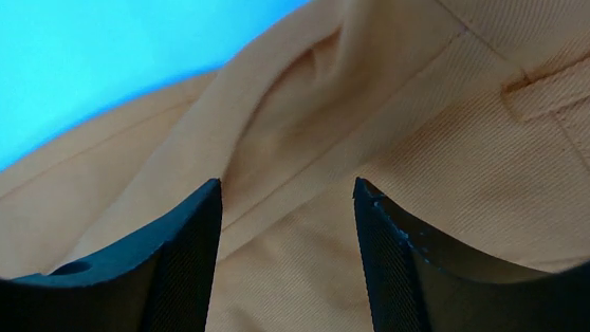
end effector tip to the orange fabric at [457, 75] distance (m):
0.073
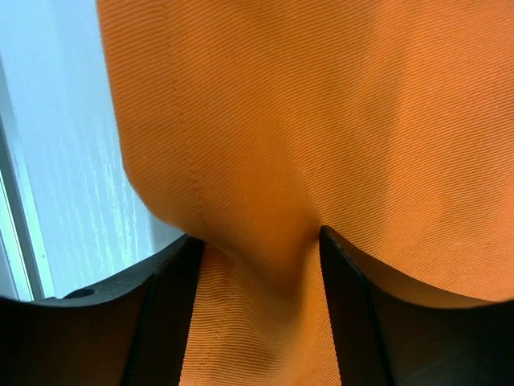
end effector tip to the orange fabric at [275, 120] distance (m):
0.054
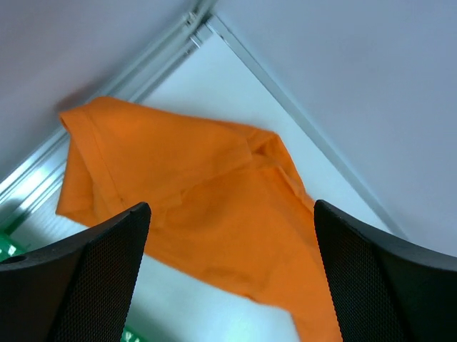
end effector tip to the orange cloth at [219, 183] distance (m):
0.300
